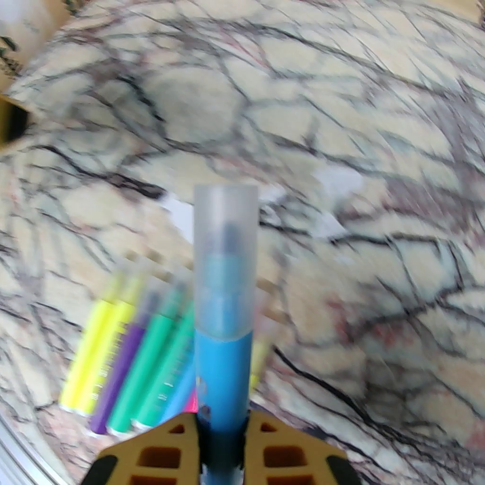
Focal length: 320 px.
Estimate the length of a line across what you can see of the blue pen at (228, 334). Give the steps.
Physical span ≈ 1.4 cm
Edge pixels: (195, 334), (252, 334)
Span in the image = 252 − 195 = 57 px
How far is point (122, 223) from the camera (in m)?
0.249
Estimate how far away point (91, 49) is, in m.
0.371
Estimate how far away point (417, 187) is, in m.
0.196
